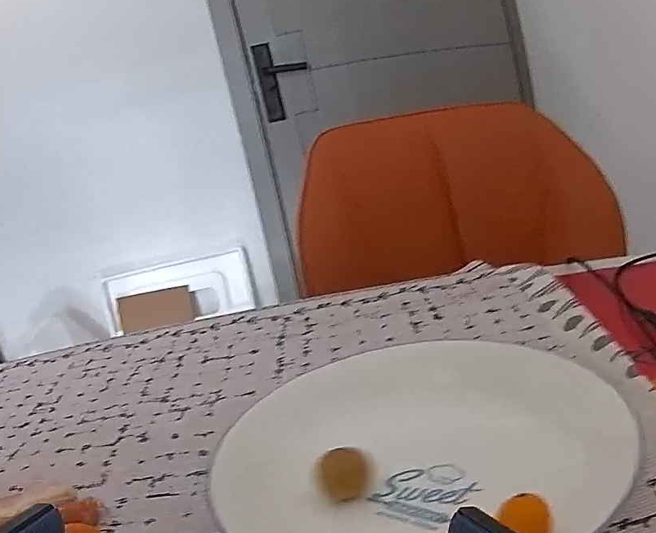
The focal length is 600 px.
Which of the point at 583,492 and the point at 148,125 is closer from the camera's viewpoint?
the point at 583,492

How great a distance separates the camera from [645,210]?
1209 millimetres

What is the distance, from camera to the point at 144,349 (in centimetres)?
55.9

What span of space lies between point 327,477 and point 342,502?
16 millimetres

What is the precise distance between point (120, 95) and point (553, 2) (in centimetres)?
126.3

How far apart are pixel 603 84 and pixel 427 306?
106.2 cm

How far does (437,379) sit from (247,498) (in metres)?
0.138

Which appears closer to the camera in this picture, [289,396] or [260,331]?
[289,396]

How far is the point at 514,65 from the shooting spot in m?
1.715

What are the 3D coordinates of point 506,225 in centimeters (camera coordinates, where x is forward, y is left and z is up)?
(86.0, -26.3, 6.6)

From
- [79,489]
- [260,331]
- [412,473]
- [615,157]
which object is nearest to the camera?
[412,473]

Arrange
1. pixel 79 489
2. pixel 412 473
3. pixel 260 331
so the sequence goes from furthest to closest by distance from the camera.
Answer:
pixel 260 331 → pixel 79 489 → pixel 412 473

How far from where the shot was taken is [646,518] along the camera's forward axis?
0.231 meters

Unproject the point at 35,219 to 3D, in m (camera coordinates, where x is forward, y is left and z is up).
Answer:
(1.788, 0.936, 0.180)

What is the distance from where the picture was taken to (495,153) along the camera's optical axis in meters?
0.865

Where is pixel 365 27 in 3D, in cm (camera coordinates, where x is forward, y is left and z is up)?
(167.3, -12.3, 70.6)

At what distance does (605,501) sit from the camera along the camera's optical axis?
0.679 ft

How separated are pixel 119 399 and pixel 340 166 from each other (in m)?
0.484

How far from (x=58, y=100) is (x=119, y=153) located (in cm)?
27.0

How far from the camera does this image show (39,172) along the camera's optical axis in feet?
5.743

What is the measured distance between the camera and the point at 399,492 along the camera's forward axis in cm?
28.3

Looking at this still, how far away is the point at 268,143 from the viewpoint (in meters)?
1.749

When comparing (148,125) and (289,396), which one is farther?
(148,125)
